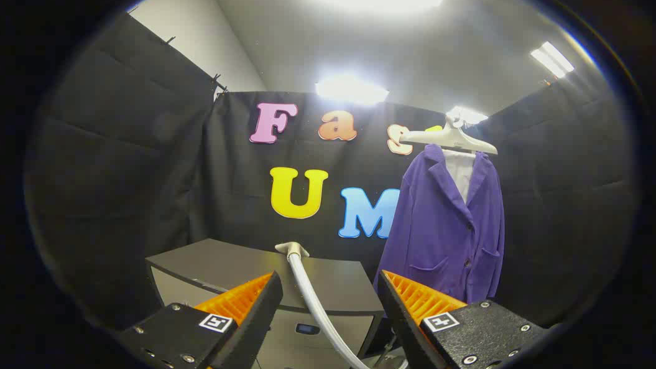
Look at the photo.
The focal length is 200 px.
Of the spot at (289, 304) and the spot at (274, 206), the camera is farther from the spot at (274, 206).
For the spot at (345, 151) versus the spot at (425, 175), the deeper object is the spot at (345, 151).
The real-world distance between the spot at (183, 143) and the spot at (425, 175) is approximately 113.4 centimetres.
